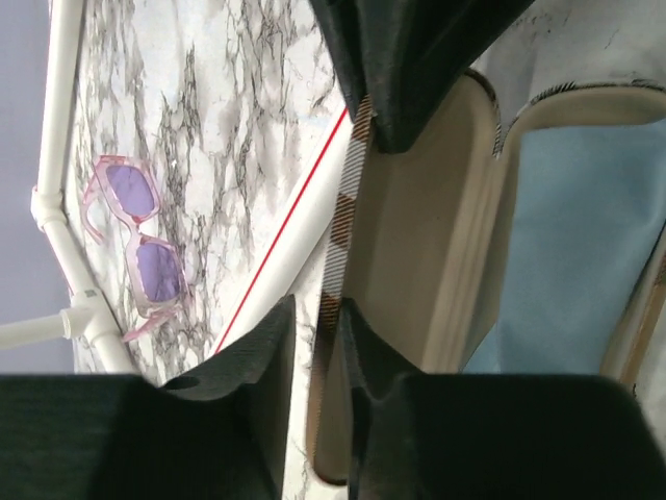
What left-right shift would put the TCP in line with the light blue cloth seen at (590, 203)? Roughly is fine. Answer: 3 in to the right, approximately.
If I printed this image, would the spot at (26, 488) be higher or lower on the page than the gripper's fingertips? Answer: The spot at (26, 488) is lower in the image.
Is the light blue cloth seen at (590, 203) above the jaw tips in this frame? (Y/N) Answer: Y.
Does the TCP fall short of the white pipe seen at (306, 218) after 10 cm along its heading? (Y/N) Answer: N
